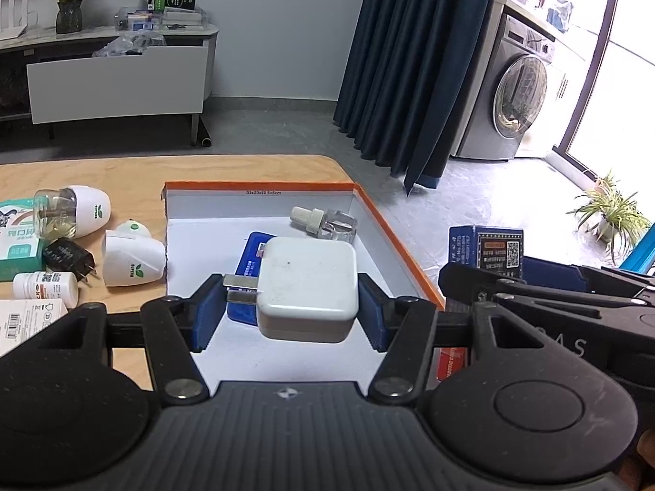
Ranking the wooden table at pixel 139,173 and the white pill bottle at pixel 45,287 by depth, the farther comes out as the wooden table.
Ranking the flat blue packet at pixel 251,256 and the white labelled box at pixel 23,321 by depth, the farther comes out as the flat blue packet.
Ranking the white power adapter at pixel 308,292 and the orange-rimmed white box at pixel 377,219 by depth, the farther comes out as the orange-rimmed white box.
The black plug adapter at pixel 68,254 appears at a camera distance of 28.5cm.
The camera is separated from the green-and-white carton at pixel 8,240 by 26.5cm.
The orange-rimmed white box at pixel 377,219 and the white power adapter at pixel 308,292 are 26.8cm apart.
